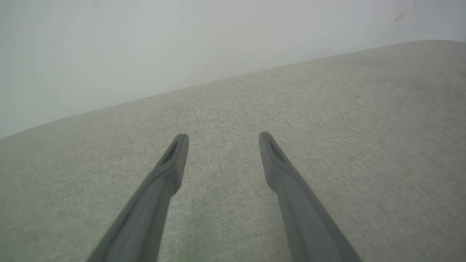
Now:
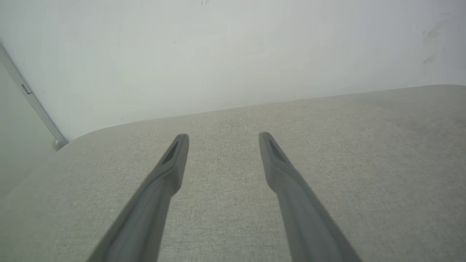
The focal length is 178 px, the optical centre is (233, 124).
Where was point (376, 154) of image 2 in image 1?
[388, 128]
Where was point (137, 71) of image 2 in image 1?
[49, 51]
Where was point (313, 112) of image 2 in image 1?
[289, 81]
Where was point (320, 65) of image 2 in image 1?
[288, 27]
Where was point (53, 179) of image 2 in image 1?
out of view
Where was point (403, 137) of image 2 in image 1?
[412, 100]
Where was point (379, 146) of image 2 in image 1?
[388, 116]
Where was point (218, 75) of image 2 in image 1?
[163, 47]
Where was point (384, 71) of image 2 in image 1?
[358, 32]
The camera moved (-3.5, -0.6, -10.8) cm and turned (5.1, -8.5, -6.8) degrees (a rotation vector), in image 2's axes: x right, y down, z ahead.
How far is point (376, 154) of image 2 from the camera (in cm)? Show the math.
Match in image 1: (388, 128)
Lens distortion: small
Corrected for the turn = (388, 128) rotated by (-5.1, 8.5, 6.8) degrees = (441, 169)
Parallax in x = 441 - 376 = 65 px
Pixels from centre = 441 - 233 = 208 px
Depth = (focal length * move right - pixels from centre * move ahead) / parallax = (178 * (-3.5) - 208 * (-10.8)) / 65 = (-623 - (-2246.4)) / 65 = 1623.4 / 65 = 25.0 cm
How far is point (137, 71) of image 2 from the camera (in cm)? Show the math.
Match in image 1: (49, 51)
Lens distortion: too large to triangulate
Depth by eye ~ 58.1 cm
